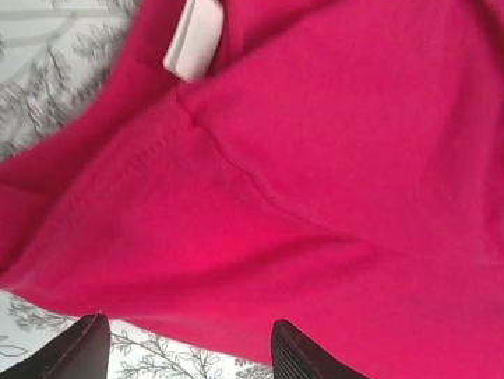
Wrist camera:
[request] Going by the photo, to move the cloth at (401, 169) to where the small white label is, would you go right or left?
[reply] left
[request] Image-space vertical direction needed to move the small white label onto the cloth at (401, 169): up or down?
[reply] down
